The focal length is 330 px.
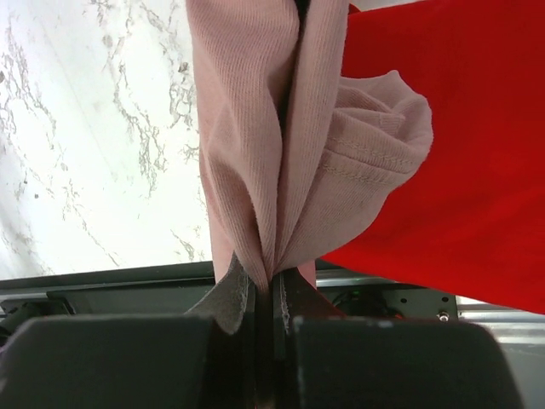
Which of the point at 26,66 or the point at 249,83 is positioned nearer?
the point at 249,83

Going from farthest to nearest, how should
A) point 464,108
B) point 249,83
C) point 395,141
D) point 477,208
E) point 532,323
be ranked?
point 532,323 → point 477,208 → point 464,108 → point 395,141 → point 249,83

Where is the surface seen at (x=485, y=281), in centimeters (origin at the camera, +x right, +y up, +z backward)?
(15.0, -5.3, -23.1)

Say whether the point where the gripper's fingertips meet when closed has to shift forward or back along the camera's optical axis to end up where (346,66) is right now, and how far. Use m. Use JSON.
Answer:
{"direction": "forward", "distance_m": 0.080}

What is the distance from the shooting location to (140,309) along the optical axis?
528mm

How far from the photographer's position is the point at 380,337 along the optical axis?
33 mm

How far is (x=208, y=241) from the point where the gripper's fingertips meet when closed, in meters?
0.29

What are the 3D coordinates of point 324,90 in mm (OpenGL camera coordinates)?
(16, 34, -99)

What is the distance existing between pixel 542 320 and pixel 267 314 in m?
0.35

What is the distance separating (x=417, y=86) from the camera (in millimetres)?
213

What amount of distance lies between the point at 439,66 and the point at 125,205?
15.70 inches

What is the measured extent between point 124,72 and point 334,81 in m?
0.34

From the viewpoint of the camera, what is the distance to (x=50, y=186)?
1.594ft

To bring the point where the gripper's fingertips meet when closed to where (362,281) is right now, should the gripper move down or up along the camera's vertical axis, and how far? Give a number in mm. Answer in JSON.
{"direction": "down", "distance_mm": 64}

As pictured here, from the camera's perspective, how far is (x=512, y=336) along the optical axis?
336mm

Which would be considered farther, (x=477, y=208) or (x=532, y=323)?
(x=532, y=323)

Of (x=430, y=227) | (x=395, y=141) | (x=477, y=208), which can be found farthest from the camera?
(x=430, y=227)

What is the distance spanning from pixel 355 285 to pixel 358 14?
0.27 m

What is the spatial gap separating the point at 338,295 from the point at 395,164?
287mm

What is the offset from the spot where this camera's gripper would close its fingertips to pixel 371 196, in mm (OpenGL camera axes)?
(39, 24, 27)

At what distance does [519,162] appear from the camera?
7.86 inches

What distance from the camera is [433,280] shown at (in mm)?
255

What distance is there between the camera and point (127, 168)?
16.62 inches

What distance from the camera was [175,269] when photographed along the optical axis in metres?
0.47

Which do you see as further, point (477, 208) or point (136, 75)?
point (136, 75)

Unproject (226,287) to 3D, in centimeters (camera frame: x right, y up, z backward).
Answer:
(-1.3, -2.3, -9.5)

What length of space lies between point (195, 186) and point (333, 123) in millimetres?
310
